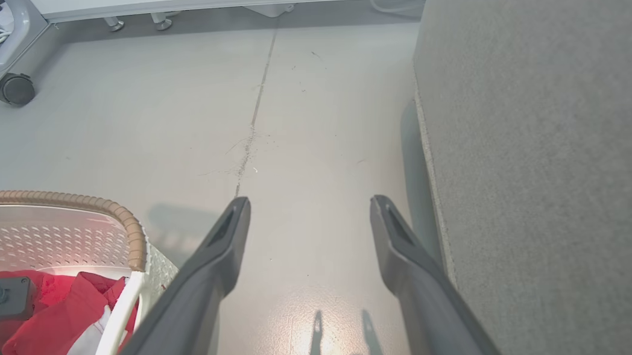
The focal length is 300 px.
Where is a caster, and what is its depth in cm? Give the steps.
Position in the image: (14, 88)
Edge pixels: (4, 102), (28, 76)
Size in pixels = √((28 - 4)² + (102 - 76)²) = 35 px
Physical size ≈ 6.2 cm
Depth = focal length × physical size / size in pixels = 300 × 6.2 / 35 = 53.1 cm
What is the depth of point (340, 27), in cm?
58.6
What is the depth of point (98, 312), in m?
0.27
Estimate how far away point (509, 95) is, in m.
0.15
